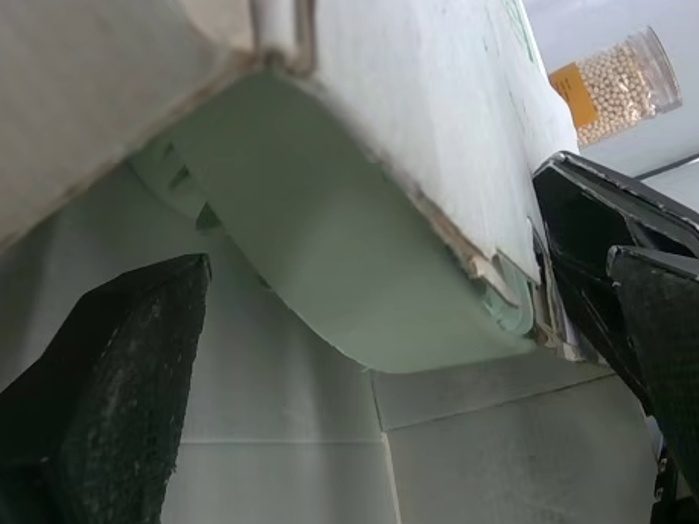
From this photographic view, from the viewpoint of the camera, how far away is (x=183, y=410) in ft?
0.293

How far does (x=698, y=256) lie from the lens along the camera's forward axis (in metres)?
0.104

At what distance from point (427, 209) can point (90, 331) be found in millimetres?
41

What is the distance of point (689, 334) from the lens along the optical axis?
0.075 meters

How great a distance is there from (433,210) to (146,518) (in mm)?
50

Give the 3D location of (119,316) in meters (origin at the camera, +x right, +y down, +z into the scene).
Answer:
(-0.027, 0.006, 0.073)

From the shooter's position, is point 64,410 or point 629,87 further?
point 629,87

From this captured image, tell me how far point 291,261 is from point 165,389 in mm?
26

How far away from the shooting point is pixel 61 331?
0.242 ft

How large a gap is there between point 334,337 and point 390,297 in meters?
0.018

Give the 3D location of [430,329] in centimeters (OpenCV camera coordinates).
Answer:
(1.3, 1.1, 9.5)

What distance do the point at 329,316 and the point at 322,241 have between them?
17mm

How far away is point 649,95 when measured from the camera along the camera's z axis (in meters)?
0.381

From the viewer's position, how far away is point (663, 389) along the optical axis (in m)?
0.082

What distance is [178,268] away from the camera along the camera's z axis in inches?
3.46

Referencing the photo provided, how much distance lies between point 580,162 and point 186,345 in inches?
3.16

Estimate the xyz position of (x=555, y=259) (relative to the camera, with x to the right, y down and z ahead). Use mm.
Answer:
(39, 0, 114)

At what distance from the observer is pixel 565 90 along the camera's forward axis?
15.36 inches

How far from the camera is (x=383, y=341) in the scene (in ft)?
0.334
